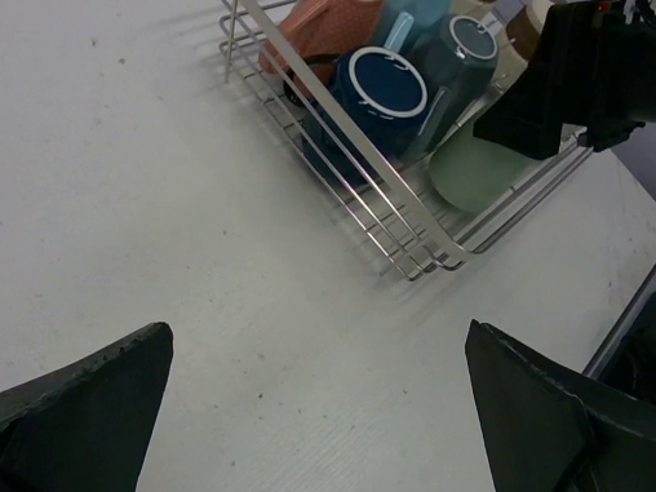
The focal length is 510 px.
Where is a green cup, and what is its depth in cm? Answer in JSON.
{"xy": [471, 169], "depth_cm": 45.7}
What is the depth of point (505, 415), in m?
0.117
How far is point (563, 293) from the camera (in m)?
0.551
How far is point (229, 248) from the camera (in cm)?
40.7
